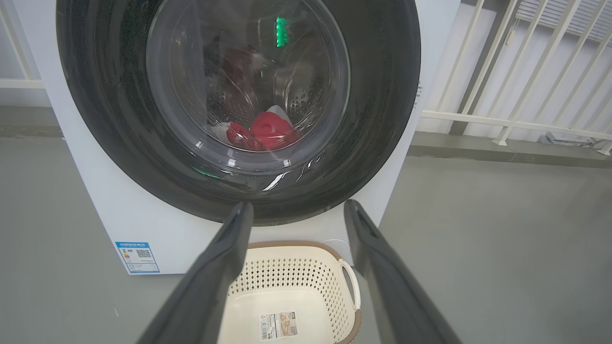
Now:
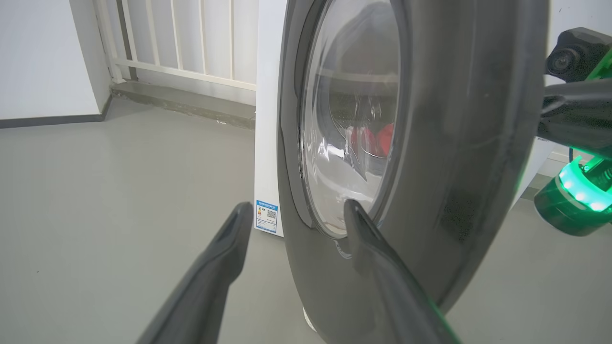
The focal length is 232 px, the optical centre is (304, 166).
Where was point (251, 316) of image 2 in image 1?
out of view
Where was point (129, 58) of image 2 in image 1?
out of view
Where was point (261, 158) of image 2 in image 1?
[98, 189]
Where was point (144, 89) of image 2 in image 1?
out of view
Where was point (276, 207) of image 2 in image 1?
[146, 244]
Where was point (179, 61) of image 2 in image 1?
out of view
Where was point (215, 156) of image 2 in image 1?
[65, 188]
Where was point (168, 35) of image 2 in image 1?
out of view
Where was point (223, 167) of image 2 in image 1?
[77, 202]
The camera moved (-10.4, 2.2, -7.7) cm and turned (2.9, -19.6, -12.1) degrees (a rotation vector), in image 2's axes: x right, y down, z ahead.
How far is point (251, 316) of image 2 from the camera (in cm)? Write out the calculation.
Same point in image 1: out of view, so can't triangulate
Depth by eye ≈ 50.1 cm
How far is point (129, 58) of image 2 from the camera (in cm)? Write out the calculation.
Same point in image 1: out of view, so can't triangulate
Depth by eye ≈ 118.3 cm
